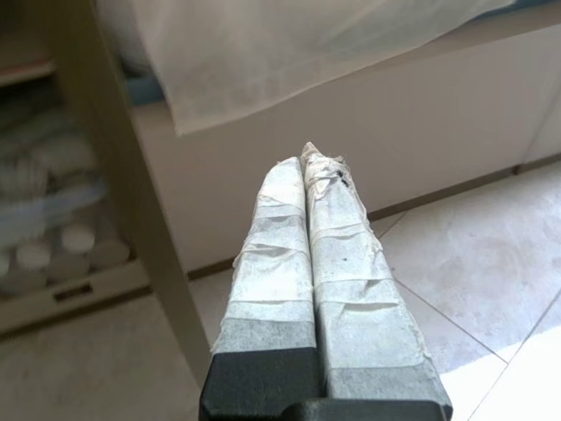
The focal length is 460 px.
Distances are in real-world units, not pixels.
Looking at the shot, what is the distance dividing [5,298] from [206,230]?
39.9cm

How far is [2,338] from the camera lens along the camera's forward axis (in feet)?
2.967

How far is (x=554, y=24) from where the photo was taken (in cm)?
79.1

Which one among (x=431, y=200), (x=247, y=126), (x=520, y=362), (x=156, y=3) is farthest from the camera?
(x=431, y=200)

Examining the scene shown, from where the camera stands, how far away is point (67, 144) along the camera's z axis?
82.9cm

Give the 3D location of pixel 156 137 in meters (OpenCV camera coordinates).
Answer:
(-0.181, -0.107, 0.664)

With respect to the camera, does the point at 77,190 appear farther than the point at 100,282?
No

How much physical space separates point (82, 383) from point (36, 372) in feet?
0.320

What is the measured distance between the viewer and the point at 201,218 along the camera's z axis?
0.832m

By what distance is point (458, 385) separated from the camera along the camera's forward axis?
827 mm

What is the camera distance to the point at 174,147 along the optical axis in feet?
2.250

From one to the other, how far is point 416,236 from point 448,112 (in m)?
0.299

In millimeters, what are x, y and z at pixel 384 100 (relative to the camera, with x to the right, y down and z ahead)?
(176, -185, 775)

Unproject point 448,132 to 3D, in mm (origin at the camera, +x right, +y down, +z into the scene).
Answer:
(329, -154, 906)

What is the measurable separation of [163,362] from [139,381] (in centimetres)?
5.4

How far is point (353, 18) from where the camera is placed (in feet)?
2.241

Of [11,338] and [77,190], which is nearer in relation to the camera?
[77,190]

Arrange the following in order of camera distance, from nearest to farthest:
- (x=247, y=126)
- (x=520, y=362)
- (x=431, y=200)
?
(x=247, y=126) < (x=520, y=362) < (x=431, y=200)

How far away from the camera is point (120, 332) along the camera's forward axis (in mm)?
913

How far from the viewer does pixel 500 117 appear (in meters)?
0.931

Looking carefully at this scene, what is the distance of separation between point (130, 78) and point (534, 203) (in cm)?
93.0

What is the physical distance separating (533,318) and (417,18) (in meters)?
0.606

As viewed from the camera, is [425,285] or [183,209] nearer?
[183,209]
